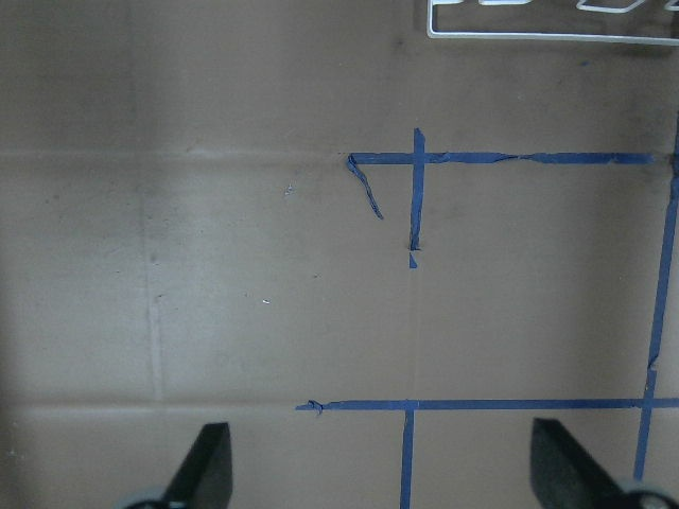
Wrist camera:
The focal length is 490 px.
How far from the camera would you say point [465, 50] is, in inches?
Somewhere near 16.8 in.
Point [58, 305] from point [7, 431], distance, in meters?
Looks like 0.144 m.
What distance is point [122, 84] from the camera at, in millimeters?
About 427 mm from the camera.
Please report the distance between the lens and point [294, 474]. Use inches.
Somewhere near 19.5 in.
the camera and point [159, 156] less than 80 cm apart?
Yes.
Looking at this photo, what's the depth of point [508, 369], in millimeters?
That's 480 mm.
